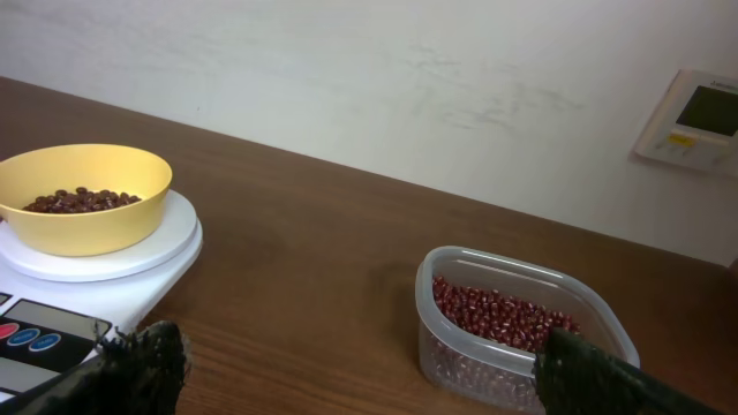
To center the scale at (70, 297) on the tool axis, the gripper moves 0.211m left and 0.098m down.
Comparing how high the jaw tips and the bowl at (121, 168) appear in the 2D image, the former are lower.
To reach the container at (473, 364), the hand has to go right.
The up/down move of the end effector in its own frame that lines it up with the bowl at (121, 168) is 0.040m down.
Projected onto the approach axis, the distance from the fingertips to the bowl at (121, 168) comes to 0.254m.
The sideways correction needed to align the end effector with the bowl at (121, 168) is 0.228m left.
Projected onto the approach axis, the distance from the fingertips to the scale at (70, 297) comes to 0.140m.
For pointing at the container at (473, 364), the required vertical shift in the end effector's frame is down.
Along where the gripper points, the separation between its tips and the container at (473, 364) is 0.120m.
